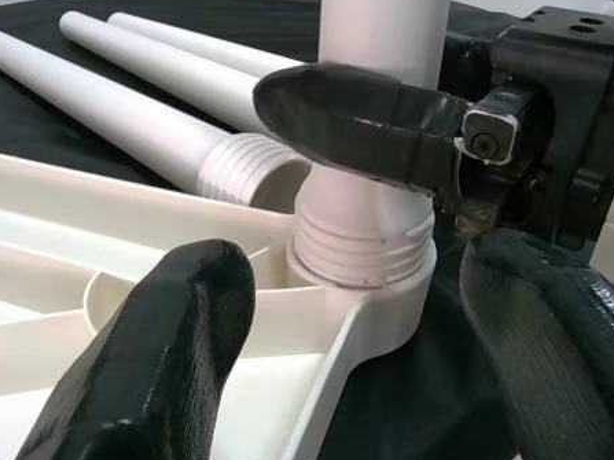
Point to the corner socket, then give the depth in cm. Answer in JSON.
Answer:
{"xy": [364, 258], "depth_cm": 18.2}

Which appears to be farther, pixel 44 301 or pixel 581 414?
pixel 44 301

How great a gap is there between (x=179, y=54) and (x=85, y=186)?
174mm

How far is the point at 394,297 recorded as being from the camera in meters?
0.192

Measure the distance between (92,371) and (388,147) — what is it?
0.095 meters

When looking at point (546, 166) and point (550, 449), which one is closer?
point (550, 449)

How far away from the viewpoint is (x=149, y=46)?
40.3cm

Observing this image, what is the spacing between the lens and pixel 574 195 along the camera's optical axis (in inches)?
5.15

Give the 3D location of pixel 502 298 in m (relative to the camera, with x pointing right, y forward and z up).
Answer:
(0.030, 0.086, -0.011)

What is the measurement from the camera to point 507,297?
83 millimetres

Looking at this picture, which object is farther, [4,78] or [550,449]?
[4,78]

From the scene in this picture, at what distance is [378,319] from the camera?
0.642 ft

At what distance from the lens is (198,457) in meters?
0.072

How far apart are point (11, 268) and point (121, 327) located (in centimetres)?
16.5

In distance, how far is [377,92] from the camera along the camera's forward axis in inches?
5.53

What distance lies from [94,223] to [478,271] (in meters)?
0.200

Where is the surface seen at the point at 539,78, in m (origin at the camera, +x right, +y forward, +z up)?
(0.054, 0.129, 0.035)

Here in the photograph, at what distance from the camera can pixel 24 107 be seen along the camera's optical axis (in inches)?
14.65
